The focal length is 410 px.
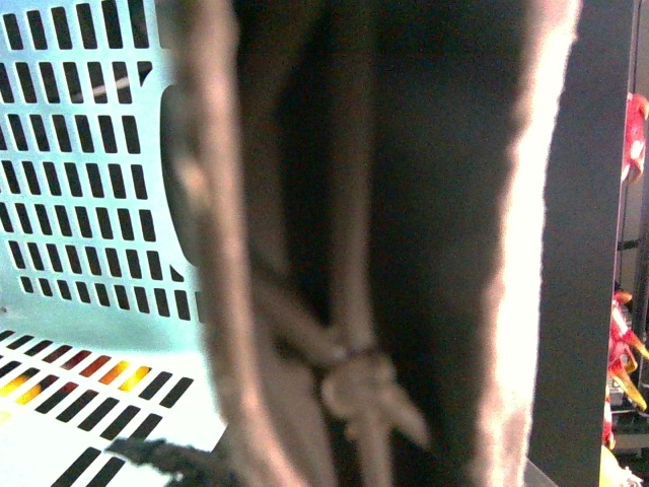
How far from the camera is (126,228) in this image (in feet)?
0.861

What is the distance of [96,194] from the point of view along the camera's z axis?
0.847 ft

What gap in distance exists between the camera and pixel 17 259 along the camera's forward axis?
0.286m

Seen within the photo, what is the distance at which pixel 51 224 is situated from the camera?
10.73 inches

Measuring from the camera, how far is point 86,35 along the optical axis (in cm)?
22.6

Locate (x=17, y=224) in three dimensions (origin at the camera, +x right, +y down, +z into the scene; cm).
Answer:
(-21.0, -1.7, 27.5)

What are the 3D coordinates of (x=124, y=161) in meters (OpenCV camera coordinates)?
(-0.123, -0.054, 0.247)

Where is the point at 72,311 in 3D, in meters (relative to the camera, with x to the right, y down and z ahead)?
(-0.182, 0.045, 0.291)

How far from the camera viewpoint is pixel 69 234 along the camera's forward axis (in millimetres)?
272

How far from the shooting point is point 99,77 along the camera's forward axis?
9.16 inches

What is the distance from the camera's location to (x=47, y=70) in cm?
23.6

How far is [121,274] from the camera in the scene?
0.895ft
